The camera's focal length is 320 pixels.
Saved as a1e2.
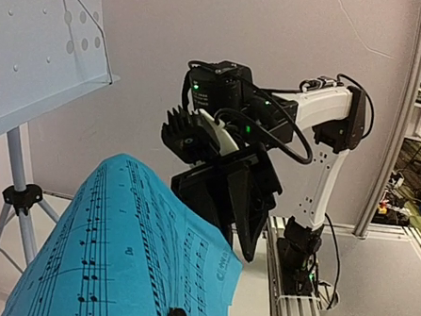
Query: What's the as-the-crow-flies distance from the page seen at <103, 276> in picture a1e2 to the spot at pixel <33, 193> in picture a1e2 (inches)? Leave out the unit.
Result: 16.4
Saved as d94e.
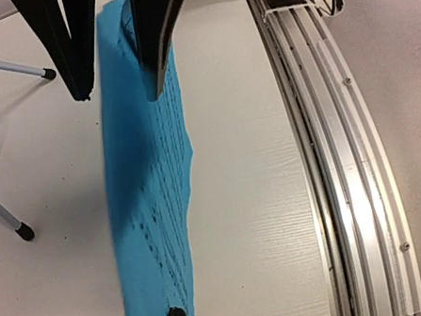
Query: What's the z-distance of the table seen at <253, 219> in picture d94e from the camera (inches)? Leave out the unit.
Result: 15.4
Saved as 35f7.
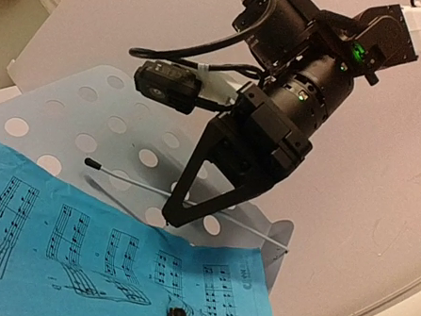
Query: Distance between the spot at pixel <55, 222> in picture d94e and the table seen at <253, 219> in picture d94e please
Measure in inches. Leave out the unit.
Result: 10.7
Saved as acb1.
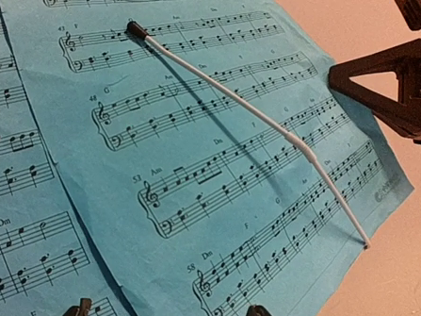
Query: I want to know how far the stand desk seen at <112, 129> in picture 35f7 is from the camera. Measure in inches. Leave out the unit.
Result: 11.0
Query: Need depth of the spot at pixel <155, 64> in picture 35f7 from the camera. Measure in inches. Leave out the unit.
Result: 9.6
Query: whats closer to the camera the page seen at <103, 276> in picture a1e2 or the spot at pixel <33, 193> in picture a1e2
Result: page seen at <103, 276> in picture a1e2
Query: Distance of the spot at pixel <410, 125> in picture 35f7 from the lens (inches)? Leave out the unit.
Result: 21.3
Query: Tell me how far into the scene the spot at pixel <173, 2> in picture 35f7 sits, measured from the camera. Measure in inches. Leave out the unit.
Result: 21.4
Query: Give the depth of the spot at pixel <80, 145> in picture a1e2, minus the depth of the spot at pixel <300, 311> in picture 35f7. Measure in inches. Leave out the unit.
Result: 6.6
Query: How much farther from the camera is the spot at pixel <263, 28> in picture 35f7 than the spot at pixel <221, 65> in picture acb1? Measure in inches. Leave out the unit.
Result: 2.3
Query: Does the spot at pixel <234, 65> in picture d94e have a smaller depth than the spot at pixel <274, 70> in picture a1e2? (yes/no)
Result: yes
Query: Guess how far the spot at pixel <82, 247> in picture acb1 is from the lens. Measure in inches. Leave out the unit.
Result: 4.3
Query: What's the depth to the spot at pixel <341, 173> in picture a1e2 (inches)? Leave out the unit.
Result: 34.5
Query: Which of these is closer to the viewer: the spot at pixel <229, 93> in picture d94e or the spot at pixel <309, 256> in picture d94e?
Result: spot at pixel <309, 256> in picture d94e
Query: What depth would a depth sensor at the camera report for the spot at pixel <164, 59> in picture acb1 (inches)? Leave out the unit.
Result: 6.5
